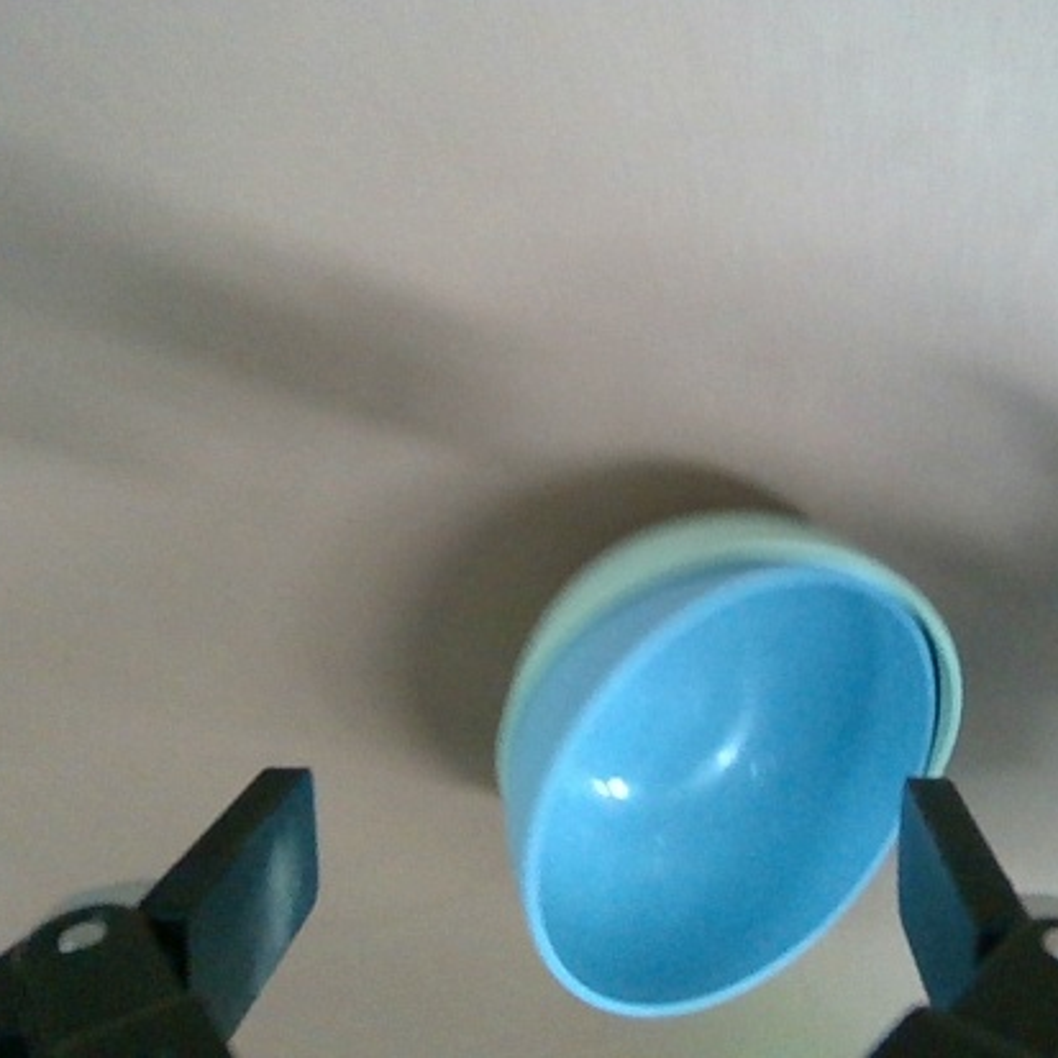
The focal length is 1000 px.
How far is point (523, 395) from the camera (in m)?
0.278
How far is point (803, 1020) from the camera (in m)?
0.428
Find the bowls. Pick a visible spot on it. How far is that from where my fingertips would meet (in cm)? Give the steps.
Where the fingertips would meet: at (609, 829), depth: about 16.4 cm
Bowls: at (713, 777), depth: about 32.8 cm
Ahead = object depth - fingertip depth = 32.8 - 16.4 = 16.4 cm
Right of the fingertips: about 2.4 cm
Down from the fingertips: about 4.5 cm
Distance = sqrt(ahead^2 + right^2 + down^2) = sqrt(16.4^2 + 2.4^2 + 4.5^2) = 17.2 cm
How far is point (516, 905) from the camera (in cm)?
36.4
